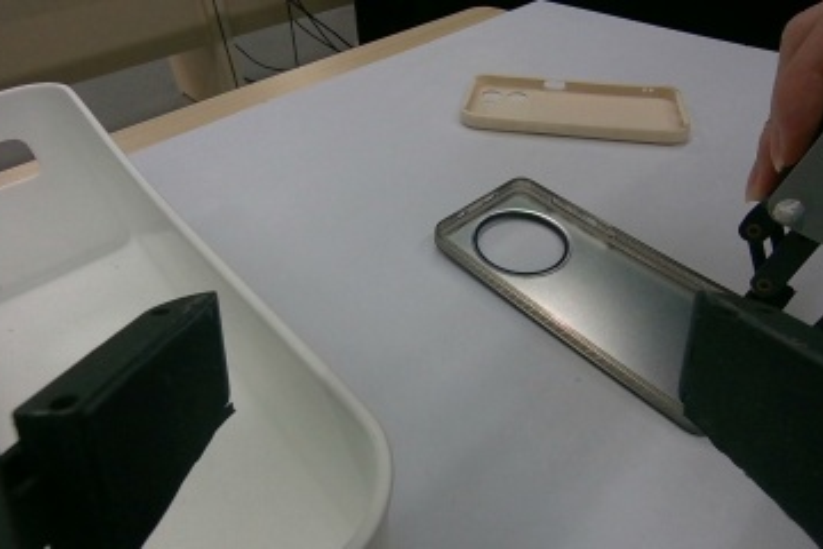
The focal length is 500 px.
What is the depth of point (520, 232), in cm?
30.2
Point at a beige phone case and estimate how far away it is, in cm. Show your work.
Location: (574, 108)
Endpoints: (466, 100), (687, 117)
Apparent size = √((687 - 466)² + (117 - 100)²) = 222 px
True size ≈ 17.2 cm
Depth = focal length × true size / apparent size = 500 × 17.2 / 222 = 38.7 cm
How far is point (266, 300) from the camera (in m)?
0.27
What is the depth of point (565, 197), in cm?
32.6
